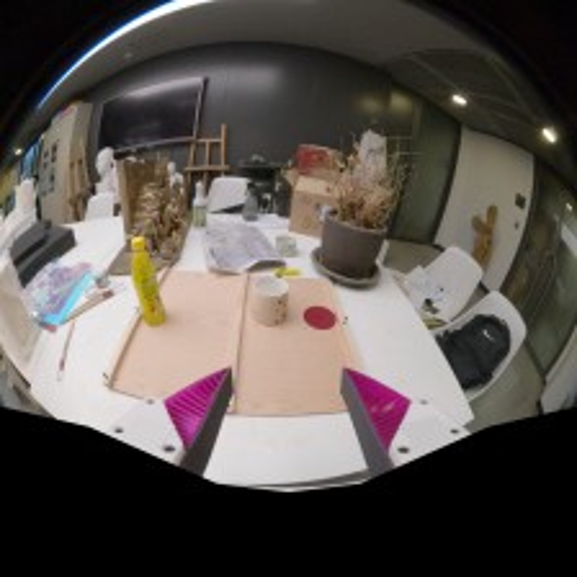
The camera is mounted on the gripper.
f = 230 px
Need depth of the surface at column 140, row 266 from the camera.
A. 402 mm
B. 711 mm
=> A.
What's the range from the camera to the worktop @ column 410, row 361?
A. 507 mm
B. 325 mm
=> A.
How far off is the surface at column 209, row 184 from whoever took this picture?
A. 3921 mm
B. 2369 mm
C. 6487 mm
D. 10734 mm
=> B.
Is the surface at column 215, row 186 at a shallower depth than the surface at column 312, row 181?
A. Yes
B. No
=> B.
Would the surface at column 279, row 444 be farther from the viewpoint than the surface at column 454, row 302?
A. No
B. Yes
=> A.
